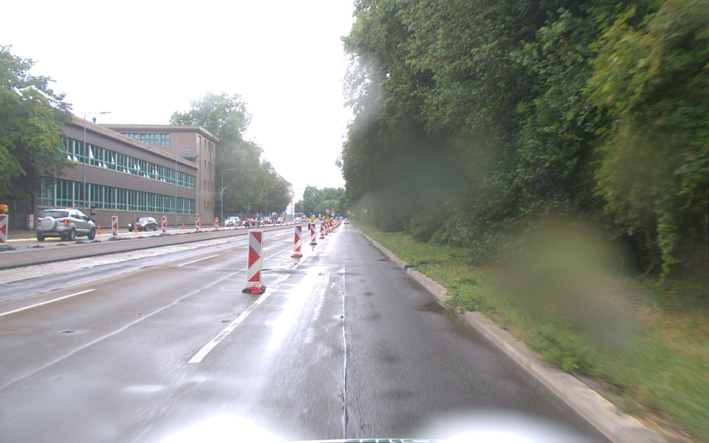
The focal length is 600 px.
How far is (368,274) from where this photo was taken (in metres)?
17.1

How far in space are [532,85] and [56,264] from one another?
571 inches

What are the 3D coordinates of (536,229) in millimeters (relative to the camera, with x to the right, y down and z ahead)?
(4263, 262, 14399)

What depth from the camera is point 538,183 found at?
548 inches

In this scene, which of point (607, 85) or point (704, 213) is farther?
point (607, 85)

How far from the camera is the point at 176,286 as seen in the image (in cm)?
1316

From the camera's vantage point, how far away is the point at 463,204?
17.5 metres

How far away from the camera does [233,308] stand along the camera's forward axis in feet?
33.9

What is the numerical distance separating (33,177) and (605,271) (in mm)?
46381

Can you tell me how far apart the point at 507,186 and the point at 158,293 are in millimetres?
8259

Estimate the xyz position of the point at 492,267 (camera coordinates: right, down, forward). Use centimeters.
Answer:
(348, 125, 1574)

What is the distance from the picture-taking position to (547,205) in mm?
13698

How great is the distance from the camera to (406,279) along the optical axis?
15.8 m

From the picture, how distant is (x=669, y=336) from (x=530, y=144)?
7.27 m

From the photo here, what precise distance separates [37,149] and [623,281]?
42.7 m

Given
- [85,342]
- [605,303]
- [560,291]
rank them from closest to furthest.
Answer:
[85,342] < [605,303] < [560,291]

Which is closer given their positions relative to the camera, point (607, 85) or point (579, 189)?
point (607, 85)

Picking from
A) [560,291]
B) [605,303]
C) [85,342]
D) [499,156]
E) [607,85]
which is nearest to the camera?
[85,342]

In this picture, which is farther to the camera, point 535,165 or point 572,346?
point 535,165

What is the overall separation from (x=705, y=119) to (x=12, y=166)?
144 feet

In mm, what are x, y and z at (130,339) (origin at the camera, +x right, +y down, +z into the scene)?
(-2903, 1469, 7534)

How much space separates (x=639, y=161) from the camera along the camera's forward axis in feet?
26.1

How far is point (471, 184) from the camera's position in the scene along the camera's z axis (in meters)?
14.8
